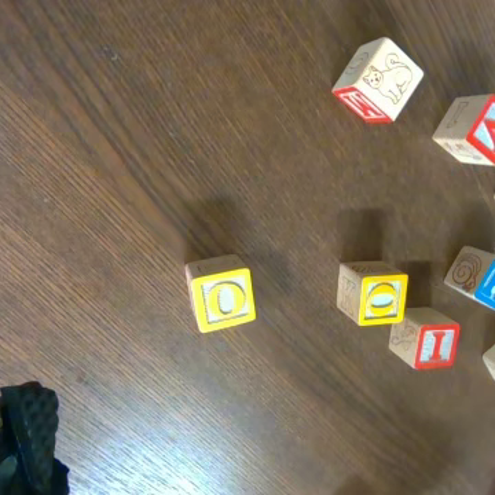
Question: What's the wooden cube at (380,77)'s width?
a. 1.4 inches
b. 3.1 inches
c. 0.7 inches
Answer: a

